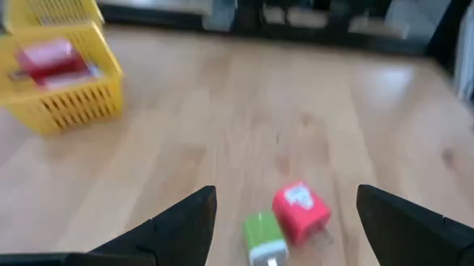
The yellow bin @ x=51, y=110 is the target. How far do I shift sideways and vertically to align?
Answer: Shift 8.9 inches left and 0.0 inches up.
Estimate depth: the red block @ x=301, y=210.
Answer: It's 8.2 inches away.
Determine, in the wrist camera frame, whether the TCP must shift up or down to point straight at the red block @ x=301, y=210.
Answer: Down from the camera's view.
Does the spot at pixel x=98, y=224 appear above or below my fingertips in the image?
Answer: In the image, the spot at pixel x=98, y=224 is below the fingertips.
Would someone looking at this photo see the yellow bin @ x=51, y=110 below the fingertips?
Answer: No.
